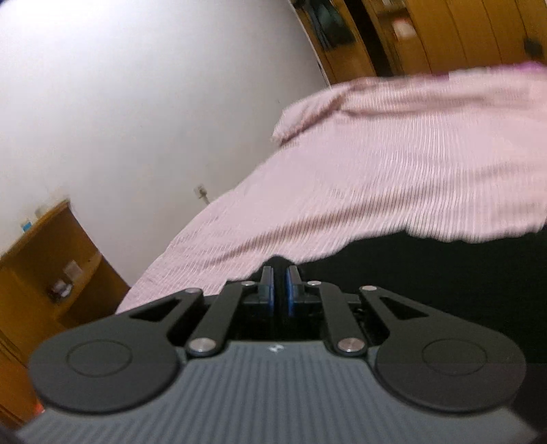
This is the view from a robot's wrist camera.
Does the spot at [325, 75] lie beyond 7000 millimetres of the camera?
No.

Straight-line distance, the black garment at [427, 273] to the spot at [421, 56]? Tell me briefly.
The distance separating the black garment at [427, 273] and the spot at [421, 56] is roughly 2645 millimetres.

Length of the straight line joining the pink checked bedspread at [393, 164] and the spot at [371, 152]? Tell me briefly.
distance from the pink checked bedspread at [393, 164] to the spot at [371, 152] is roughly 109 millimetres

